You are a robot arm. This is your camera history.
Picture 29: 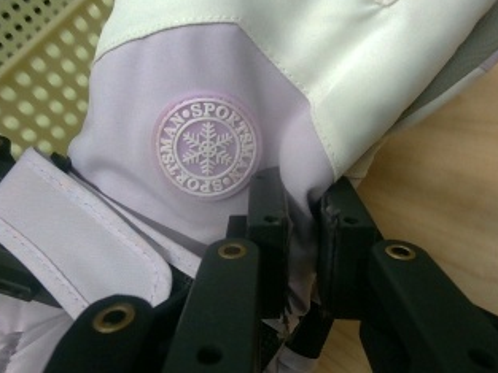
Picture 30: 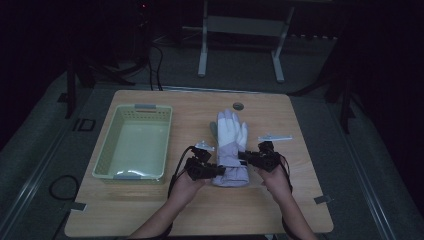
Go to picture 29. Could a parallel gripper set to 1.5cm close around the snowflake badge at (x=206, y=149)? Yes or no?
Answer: no
